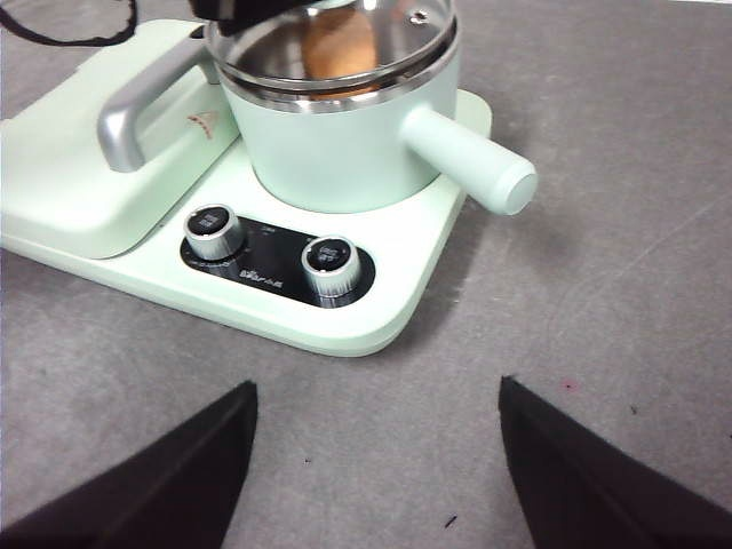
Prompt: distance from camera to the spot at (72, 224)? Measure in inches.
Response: 12.8 in.

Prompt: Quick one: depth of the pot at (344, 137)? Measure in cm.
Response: 30.2 cm.

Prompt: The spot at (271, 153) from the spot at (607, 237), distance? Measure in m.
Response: 0.252 m.

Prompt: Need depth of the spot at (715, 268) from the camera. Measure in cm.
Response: 35.9 cm.

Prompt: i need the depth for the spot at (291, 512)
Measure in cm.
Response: 28.4 cm.

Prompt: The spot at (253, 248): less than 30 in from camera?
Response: Yes.

